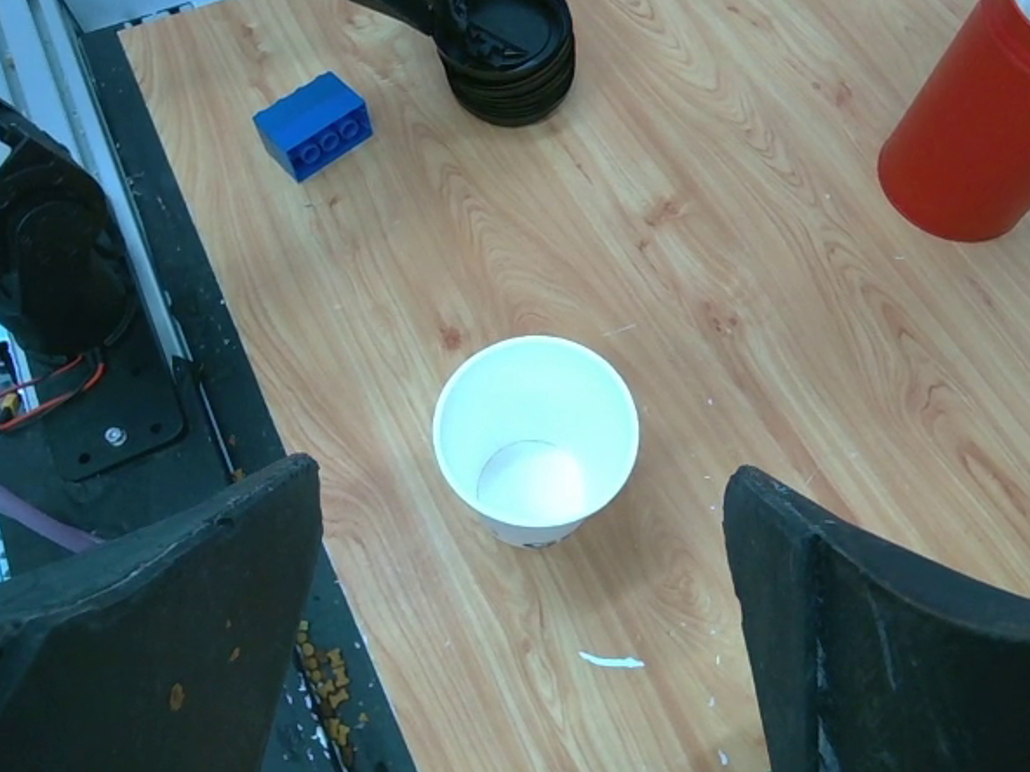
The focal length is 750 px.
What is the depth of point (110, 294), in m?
0.411
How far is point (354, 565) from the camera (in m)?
0.404
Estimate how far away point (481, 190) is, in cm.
50.8
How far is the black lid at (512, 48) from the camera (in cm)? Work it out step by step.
True size ≈ 8.9 cm
Endpoints: (437, 48), (573, 48)
Size in pixels = 573 − 437 = 136 px
Depth = focal length × true size ÷ size in pixels = 750 × 8.9 ÷ 136 = 49.1 cm
